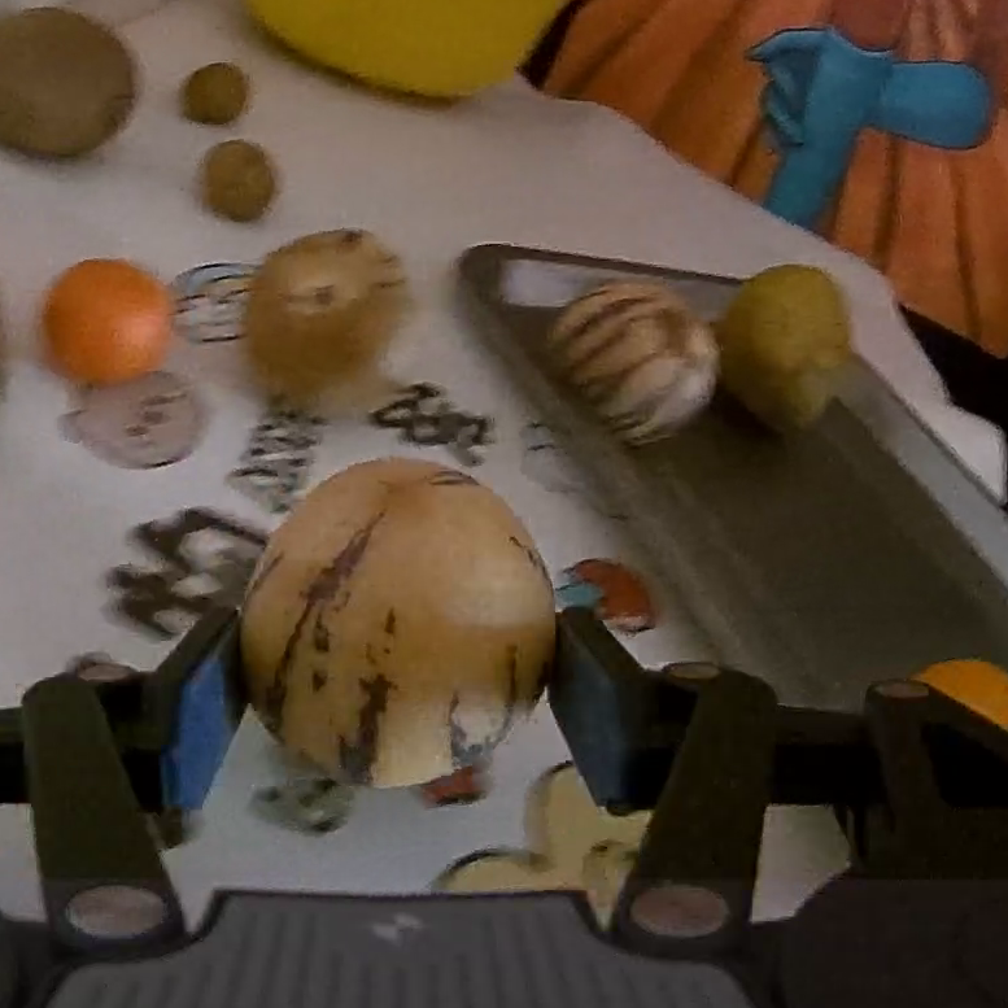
1. If the orange dress at pixel (976, 234) is towed to the left on screen, is it being pulled toward the striped melon at pixel (400, 602)?
a: no
b: yes
b
2. Looking from the camera, on which side of the striped melon at pixel (400, 602) would you fail to find the orange dress at pixel (976, 234), left or right?
a: right
b: left
b
